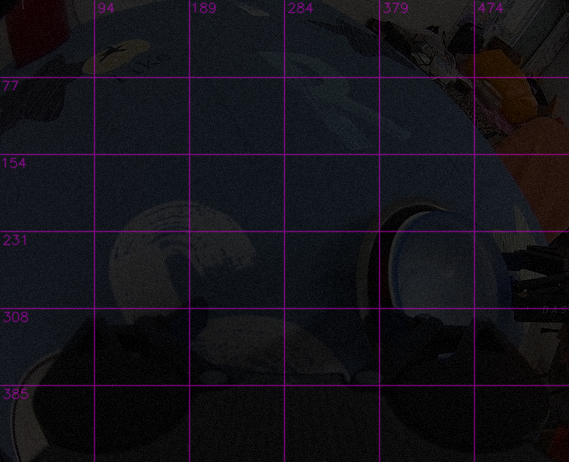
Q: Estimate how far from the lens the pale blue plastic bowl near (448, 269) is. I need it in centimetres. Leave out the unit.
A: 17.6
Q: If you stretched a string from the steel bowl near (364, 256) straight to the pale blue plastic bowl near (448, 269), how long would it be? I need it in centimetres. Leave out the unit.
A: 8.4
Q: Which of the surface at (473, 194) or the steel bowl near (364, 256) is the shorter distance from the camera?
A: steel bowl near (364, 256)
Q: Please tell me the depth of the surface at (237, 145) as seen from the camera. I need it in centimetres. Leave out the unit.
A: 21.9
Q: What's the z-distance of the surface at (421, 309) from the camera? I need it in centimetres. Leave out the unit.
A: 17.2
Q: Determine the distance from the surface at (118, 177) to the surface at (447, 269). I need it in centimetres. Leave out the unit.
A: 26.9
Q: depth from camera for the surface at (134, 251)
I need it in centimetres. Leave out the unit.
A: 16.0
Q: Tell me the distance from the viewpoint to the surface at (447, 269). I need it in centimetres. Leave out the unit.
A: 17.7
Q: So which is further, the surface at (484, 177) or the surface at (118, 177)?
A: surface at (484, 177)
